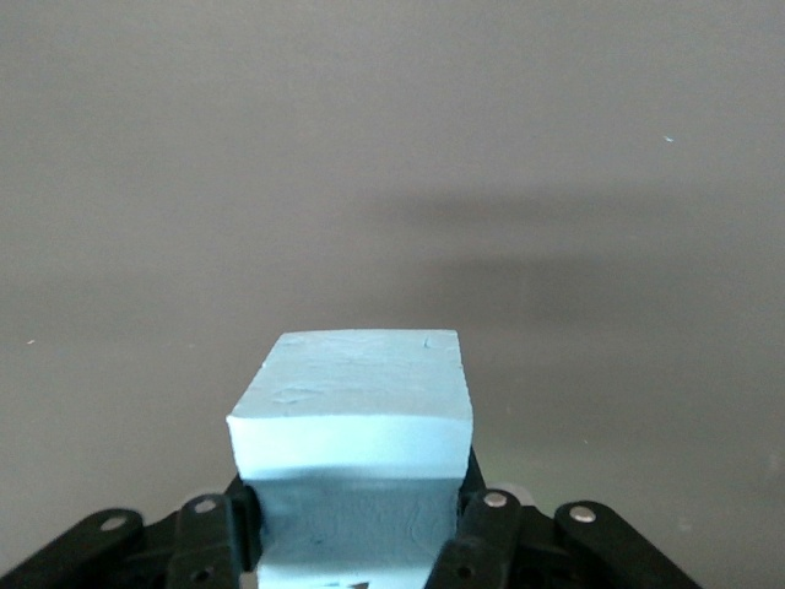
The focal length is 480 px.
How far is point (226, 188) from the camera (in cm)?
47.6
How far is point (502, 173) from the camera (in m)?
0.468
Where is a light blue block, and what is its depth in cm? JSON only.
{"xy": [350, 426], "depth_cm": 11.5}
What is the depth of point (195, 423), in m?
0.602
